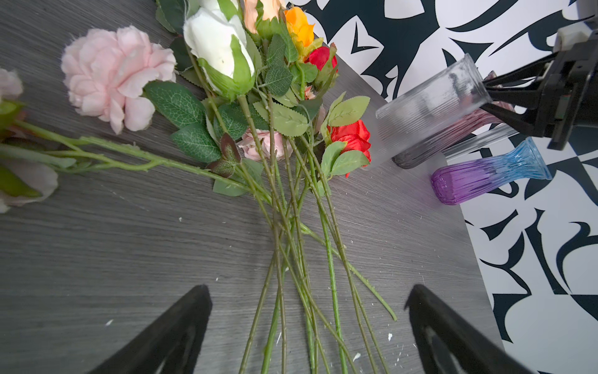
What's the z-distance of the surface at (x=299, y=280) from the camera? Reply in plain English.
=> Looking through the camera, the surface at (x=299, y=280) is about 8.8 inches away.
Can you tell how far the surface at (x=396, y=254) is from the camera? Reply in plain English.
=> Seen from the camera, the surface at (x=396, y=254) lies at a depth of 14.7 inches.
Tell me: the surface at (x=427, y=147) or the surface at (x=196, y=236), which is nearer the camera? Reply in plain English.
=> From the camera's viewpoint, the closer of the surface at (x=427, y=147) and the surface at (x=196, y=236) is the surface at (x=196, y=236).
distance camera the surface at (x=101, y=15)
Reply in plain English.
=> The surface at (x=101, y=15) lies at roughly 7.6 inches from the camera.
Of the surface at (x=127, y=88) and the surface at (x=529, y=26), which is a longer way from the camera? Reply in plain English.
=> Of the pair the surface at (x=127, y=88) and the surface at (x=529, y=26), the one farther out is the surface at (x=529, y=26).
